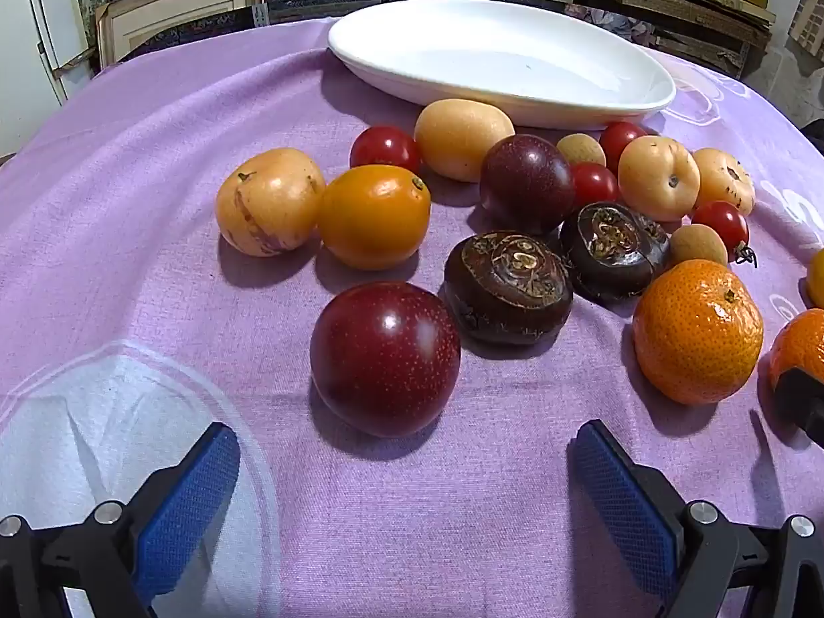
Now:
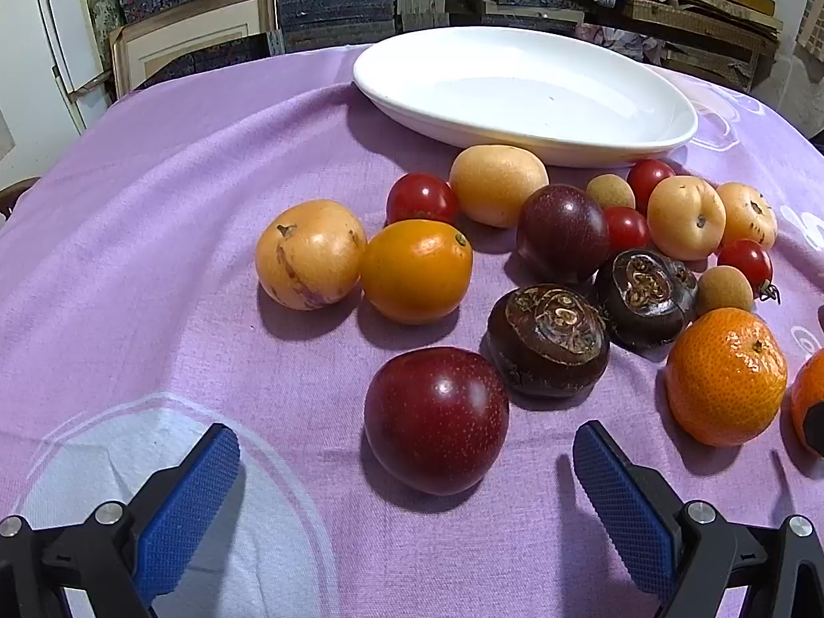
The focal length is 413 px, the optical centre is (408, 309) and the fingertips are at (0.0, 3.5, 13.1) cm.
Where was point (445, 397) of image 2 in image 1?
[387, 327]
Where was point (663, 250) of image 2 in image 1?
[633, 207]
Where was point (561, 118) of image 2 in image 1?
[535, 84]
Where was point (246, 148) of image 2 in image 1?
[219, 110]
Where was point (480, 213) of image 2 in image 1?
[443, 166]
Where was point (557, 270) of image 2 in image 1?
[521, 220]
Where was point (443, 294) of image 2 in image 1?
[399, 237]
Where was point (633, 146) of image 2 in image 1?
[605, 106]
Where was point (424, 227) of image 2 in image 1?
[381, 171]
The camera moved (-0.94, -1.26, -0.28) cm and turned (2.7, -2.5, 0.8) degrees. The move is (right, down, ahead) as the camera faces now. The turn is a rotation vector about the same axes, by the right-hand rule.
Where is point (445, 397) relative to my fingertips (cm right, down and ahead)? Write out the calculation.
Match in image 1: (387, 327)
Lens distortion: small
With the camera's turn undone = (387, 327) rotated by (-2.7, 2.5, -0.8) degrees = (405, 347)
Parallax in y = 347 - 397 = -50 px
Pixels from centre = 347 - 309 = 38 px
Depth = (focal length * move down - pixels from centre * move ahead) / parallax = (413 * (-1.26) - 38 * (-0.28)) / (-50) = (-520.38 - (-10.64)) / (-50) = -509.74 / (-50) = 10.2 cm
Right of the camera = (x - centre x) * depth / focal length = (445 - 408) * 10.2 / 413 = 0.9 cm
Down from the camera = (y - centre y) * depth / focal length = (397 - 309) * 10.2 / 413 = 2.2 cm
From the fingertips = (right, down, depth) - fingertips = (0.9, 2.2, 10.2) - (0.0, 3.5, 13.1) = (0.9, -1.3, -2.9) cm
Is that point where the fingertips would close? no
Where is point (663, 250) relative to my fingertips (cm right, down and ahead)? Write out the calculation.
Match in image 1: (633, 207)
Lens distortion: too large to triangulate
Depth by eye ≈ 16.7 cm
Right of the camera ≈ 12.1 cm
Down from the camera ≈ -2.8 cm
From the fingertips = (right, down, depth) - fingertips = (12.1, -2.8, 16.7) - (0.0, 3.5, 13.1) = (12.1, -6.3, 3.6) cm
Is that point where the fingertips would close? no
